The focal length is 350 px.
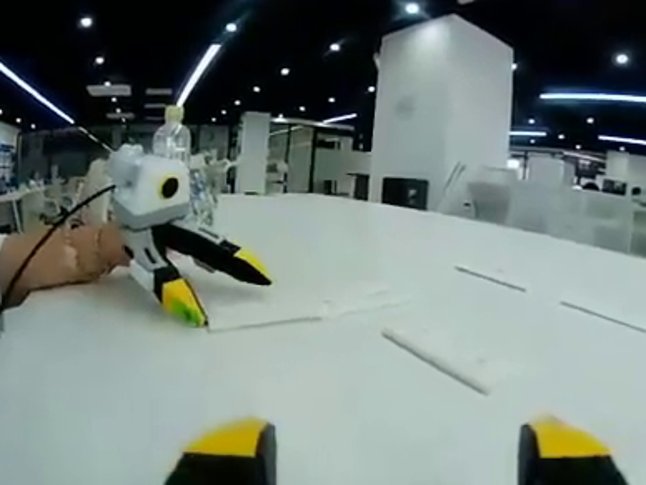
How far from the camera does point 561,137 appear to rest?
4246 mm

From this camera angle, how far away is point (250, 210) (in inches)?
43.28

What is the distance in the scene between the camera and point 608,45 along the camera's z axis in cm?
232.7

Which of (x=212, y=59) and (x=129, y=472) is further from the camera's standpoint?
(x=212, y=59)

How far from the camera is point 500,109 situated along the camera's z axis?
289.6cm

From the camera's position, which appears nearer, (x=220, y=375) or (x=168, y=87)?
(x=220, y=375)

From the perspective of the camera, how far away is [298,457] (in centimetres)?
14.4

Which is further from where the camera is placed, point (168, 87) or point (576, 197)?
point (168, 87)

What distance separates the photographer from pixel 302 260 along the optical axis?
508mm

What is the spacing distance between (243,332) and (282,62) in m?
5.07

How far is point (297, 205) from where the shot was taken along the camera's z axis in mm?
1279

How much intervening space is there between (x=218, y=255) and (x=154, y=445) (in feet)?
0.78

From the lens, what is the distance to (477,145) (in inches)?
112.14

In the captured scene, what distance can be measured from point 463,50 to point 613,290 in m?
2.92

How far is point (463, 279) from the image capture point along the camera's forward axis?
44.1 centimetres

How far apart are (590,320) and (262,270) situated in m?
0.35

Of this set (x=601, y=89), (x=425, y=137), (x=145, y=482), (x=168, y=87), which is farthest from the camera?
(x=168, y=87)

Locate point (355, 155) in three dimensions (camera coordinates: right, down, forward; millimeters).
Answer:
(447, -1263, 5010)

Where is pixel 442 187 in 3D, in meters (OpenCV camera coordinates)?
(0.968, -0.461, 2.751)

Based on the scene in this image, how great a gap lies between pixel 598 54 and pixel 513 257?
390.1 centimetres

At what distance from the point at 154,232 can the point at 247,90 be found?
6.00 m

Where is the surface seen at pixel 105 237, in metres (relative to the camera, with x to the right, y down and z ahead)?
(-0.256, -0.009, 0.353)

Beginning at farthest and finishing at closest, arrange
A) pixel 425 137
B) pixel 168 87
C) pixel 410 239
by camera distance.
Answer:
pixel 168 87, pixel 425 137, pixel 410 239
